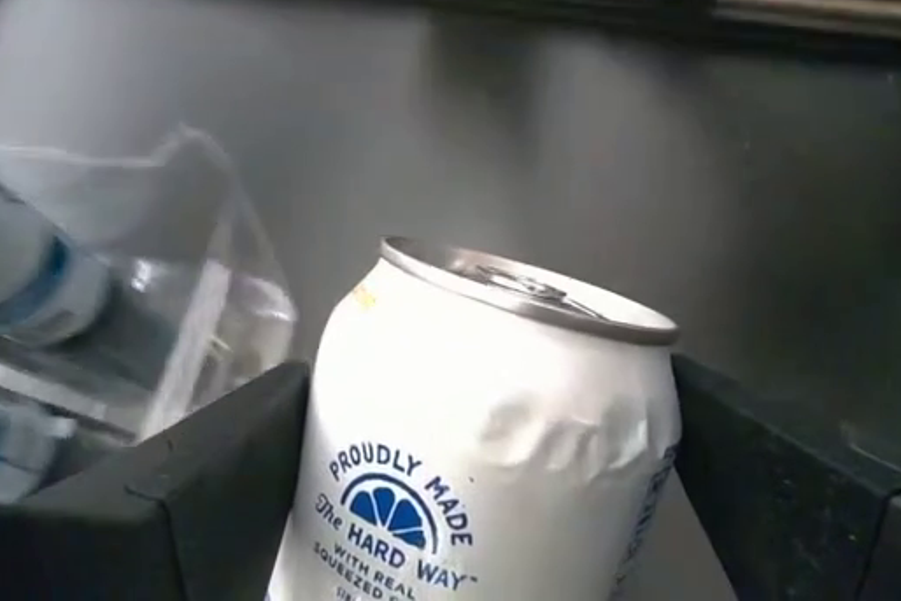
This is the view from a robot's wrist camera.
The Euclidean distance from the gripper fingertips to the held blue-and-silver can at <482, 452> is 3.3 cm.
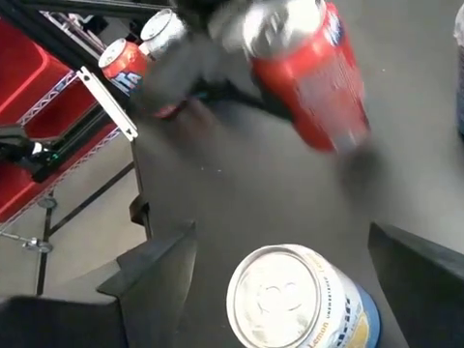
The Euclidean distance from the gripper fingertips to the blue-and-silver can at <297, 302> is 7.1 cm.
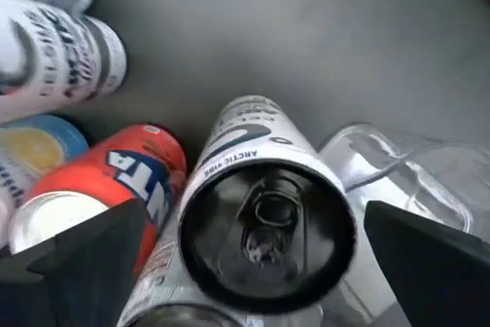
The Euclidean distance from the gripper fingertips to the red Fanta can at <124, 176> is 7.8 cm.
